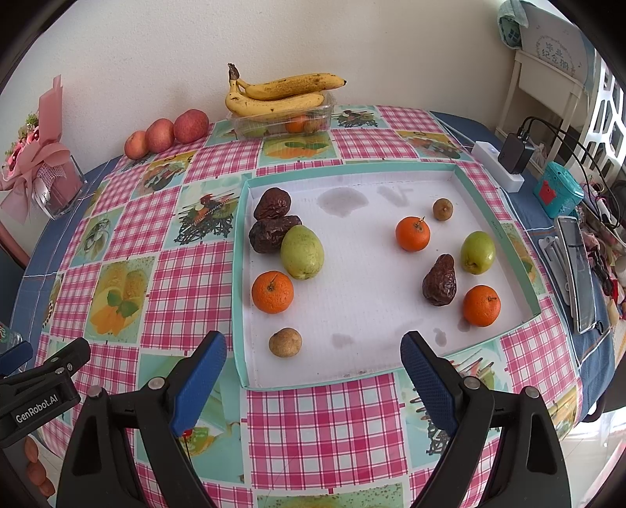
How far back from the lens is the smaller at x=477, y=252, in centimeters? Tell me briefly.
=> The smaller at x=477, y=252 is at a depth of 18.9 centimetres.
I'd like to know how much farther the spot at x=380, y=186 is than the spot at x=237, y=404 from where the camera is. Give it in centimeters. Use a full sentence.
=> Subtracting the depth of the spot at x=237, y=404 from that of the spot at x=380, y=186 gives 11.7 centimetres.
Distance between the smaller at x=477, y=252 and the spot at x=223, y=282 please
Give it in centimeters. Use a full sentence.
=> A straight line from the smaller at x=477, y=252 to the spot at x=223, y=282 would be 25.1 centimetres long.
Please identify which of the white power strip at x=497, y=170 and the spot at x=144, y=263 is nearest the camera. Use a full sentence.
=> Comparing the white power strip at x=497, y=170 with the spot at x=144, y=263, the nearer to the camera is the spot at x=144, y=263.
